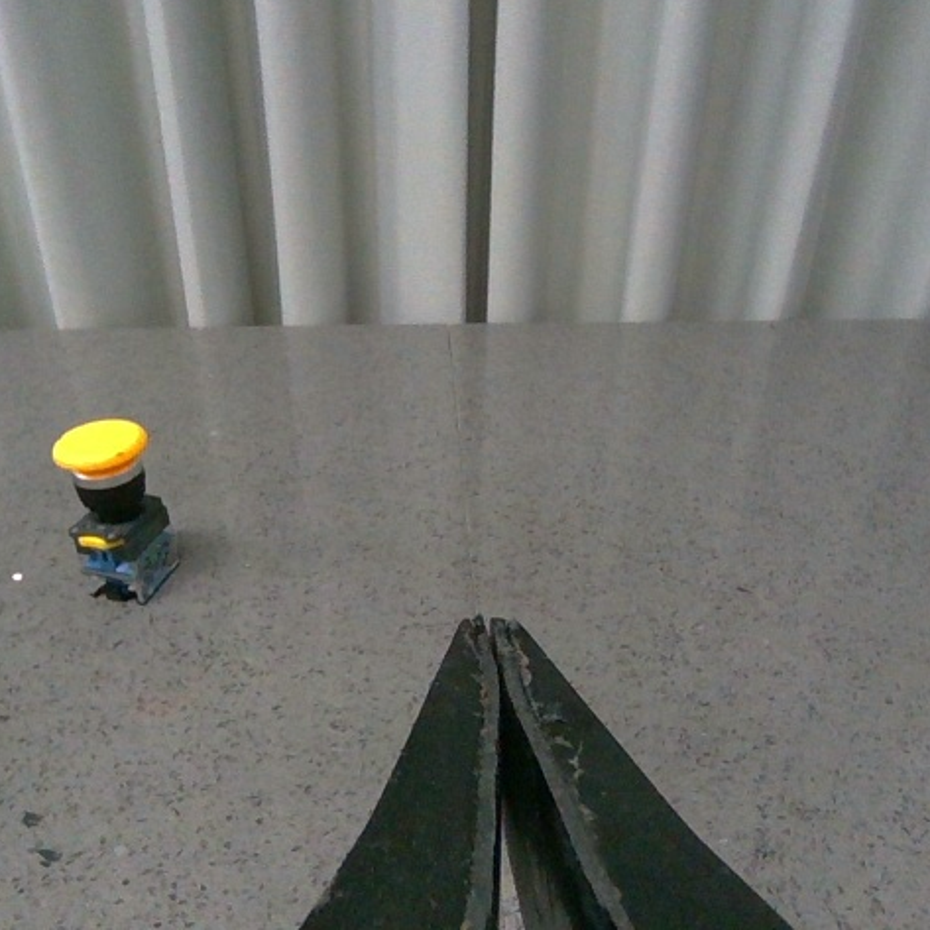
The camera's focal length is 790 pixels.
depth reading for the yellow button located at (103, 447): 32.3 cm
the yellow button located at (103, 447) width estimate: 3.8 cm
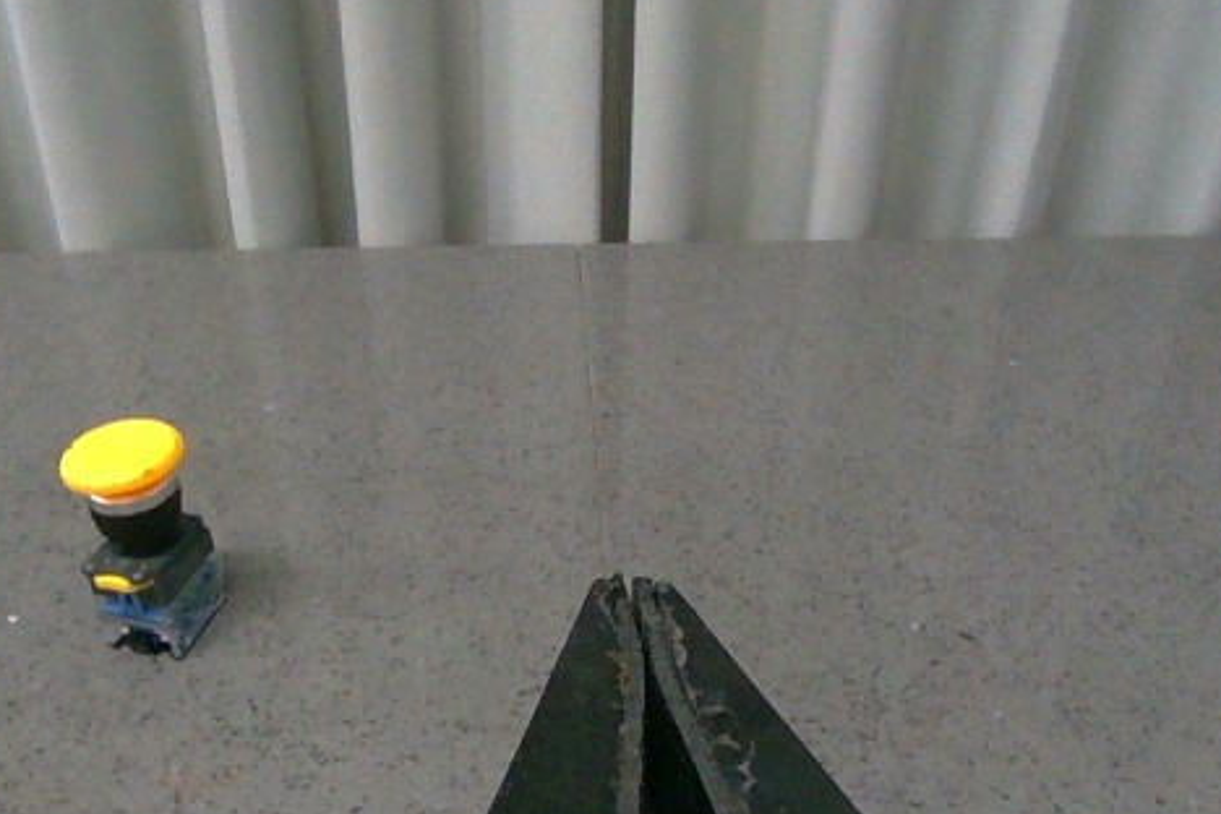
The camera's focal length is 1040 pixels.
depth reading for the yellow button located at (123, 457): 32.8 cm
